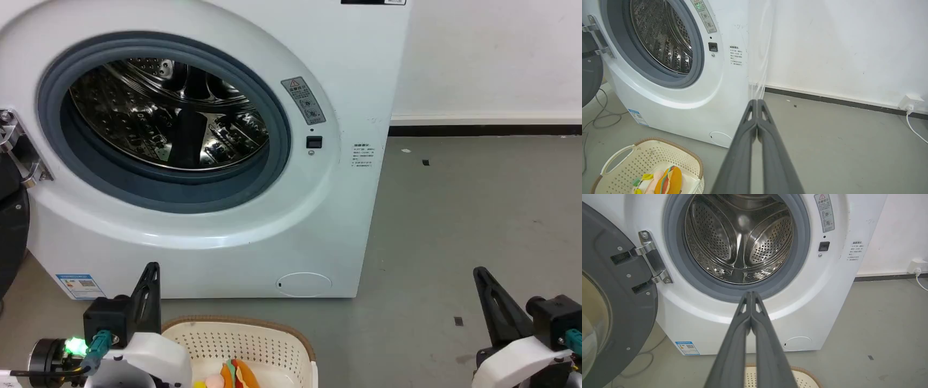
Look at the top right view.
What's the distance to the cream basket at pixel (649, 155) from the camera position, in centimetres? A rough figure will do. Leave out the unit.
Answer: 52
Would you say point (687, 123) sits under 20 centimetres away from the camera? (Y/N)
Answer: N
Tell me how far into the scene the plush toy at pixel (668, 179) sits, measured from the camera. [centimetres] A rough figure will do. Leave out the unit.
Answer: 44
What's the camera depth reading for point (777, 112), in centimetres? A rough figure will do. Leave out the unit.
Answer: 84
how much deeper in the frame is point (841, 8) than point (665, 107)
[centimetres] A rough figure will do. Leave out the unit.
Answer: 9
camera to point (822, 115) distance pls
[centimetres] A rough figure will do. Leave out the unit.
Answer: 83
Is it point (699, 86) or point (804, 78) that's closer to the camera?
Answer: point (699, 86)
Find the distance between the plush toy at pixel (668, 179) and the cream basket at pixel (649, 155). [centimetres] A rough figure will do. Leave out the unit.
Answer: 16
